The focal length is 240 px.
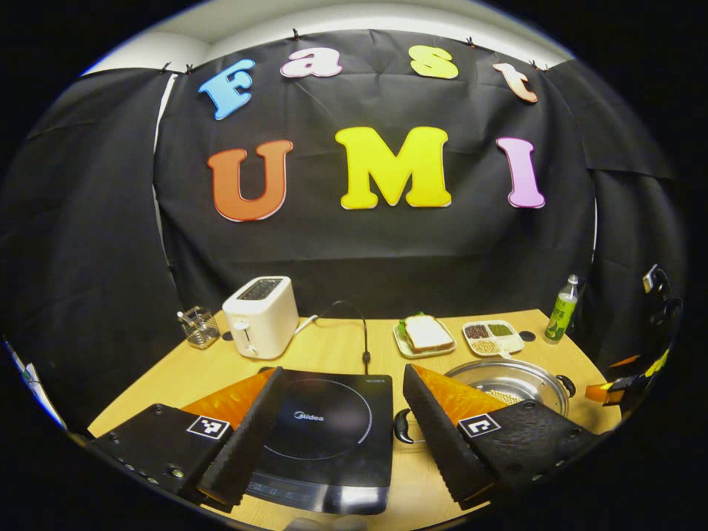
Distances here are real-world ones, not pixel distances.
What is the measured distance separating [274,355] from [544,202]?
102.0 centimetres

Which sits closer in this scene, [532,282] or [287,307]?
[287,307]

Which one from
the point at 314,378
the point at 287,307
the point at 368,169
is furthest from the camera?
the point at 368,169

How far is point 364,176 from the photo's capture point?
66.2 centimetres

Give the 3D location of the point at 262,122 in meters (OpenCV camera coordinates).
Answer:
(-0.301, -0.544, 0.607)

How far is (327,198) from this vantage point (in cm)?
68.4

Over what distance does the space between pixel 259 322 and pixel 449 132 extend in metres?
0.819

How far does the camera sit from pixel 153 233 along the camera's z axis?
2.086 feet

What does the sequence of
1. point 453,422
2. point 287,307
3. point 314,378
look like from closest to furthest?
point 453,422, point 314,378, point 287,307

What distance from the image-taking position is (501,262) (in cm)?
69.1

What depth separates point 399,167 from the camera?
64.9 centimetres

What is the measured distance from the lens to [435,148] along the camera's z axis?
0.623 m

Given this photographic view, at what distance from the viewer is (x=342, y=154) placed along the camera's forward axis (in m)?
0.643

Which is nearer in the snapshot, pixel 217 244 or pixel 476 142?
pixel 476 142

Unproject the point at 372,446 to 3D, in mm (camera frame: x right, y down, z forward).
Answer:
(27, 270, 222)

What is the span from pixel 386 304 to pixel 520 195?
2.083ft

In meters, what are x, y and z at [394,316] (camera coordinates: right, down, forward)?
(0.136, 0.193, 0.771)

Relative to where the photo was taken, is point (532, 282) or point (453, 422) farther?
point (532, 282)

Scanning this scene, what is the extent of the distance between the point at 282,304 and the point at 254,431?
1.628 ft

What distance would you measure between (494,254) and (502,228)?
3.94 inches

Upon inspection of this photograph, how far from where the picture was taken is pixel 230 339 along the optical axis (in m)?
0.564

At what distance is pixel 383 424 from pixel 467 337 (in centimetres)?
34.9

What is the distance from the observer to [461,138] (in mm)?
602
